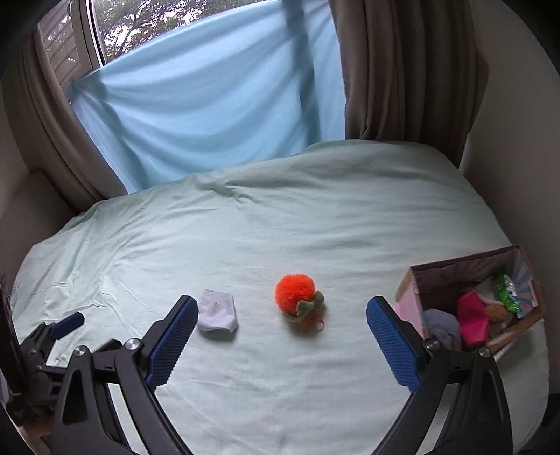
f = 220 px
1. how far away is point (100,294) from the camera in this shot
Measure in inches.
about 18.4 inches
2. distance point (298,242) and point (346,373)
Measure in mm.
about 287 millimetres
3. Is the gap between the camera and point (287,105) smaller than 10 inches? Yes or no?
no
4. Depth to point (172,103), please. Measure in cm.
about 69.5 centimetres
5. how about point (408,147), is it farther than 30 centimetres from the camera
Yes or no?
yes
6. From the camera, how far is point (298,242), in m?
about 0.470 metres
